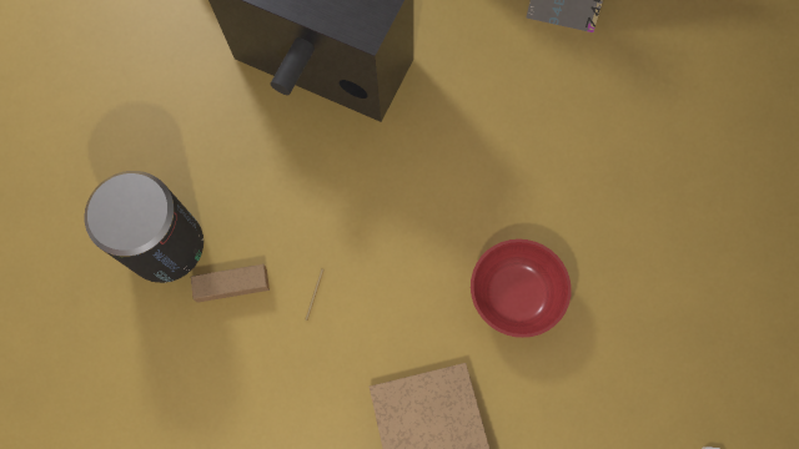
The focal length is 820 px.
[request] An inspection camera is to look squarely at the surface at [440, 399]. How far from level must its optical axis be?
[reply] 82 deg.
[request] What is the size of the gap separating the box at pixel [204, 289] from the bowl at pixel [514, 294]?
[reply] 0.185 m.
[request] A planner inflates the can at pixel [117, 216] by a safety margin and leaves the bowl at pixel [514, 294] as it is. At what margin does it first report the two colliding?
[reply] 0.251 m.
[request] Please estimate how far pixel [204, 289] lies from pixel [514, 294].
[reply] 0.284 m.
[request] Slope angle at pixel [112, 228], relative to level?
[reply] 0 deg.
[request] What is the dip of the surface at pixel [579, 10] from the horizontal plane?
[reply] 50 deg.
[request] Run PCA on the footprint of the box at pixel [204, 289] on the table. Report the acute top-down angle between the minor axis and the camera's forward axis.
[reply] 10 deg.
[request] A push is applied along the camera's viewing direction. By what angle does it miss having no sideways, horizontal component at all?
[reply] 16 deg.
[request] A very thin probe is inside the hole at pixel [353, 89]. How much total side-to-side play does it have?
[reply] 0.030 m.
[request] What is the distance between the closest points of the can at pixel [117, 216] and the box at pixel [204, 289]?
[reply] 0.008 m.
